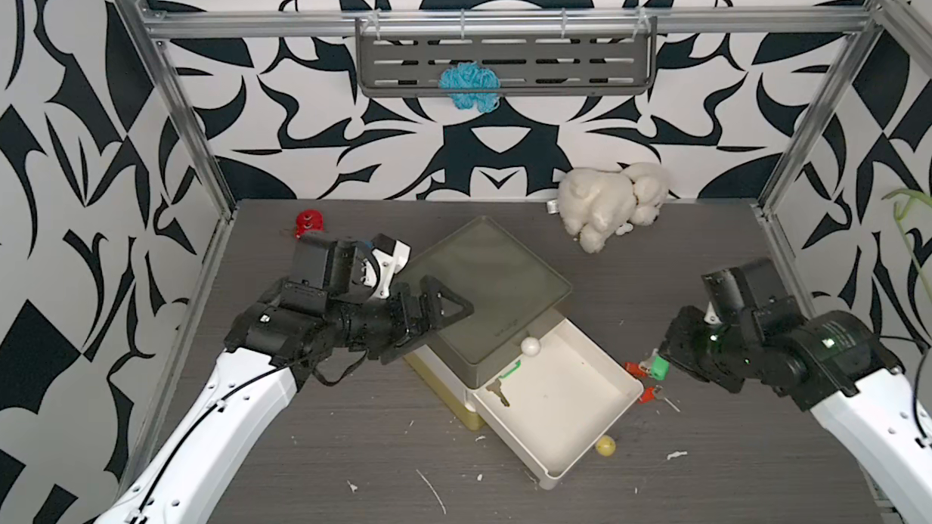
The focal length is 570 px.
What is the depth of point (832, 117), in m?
1.07
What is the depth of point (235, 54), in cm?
100.5
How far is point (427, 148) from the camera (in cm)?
116.1
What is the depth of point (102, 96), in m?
0.87
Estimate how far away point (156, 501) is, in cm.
42.0
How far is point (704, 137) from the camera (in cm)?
115.6
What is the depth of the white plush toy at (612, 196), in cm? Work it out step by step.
Opposite edges: (562, 223), (662, 168)
Physical size ~ 23.0 cm
Size in pixels = sqrt((662 - 562)**2 + (223 - 168)**2) = 114 px
Distance = focal length * physical size / size in pixels = 570 * 23.0 / 114 = 115.0 cm
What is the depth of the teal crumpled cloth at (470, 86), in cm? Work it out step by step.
Opposite edges: (439, 86), (501, 86)
Physical size ~ 10.0 cm
Size in pixels = 501 - 439 = 62 px
Distance = focal length * physical size / size in pixels = 570 * 10.0 / 62 = 91.9 cm
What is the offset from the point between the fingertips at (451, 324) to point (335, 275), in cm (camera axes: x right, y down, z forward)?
-11.5, -6.6, -14.1
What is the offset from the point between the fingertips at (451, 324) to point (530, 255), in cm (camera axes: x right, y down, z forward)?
11.4, -8.9, 13.4
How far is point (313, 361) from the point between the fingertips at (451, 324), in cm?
22.4
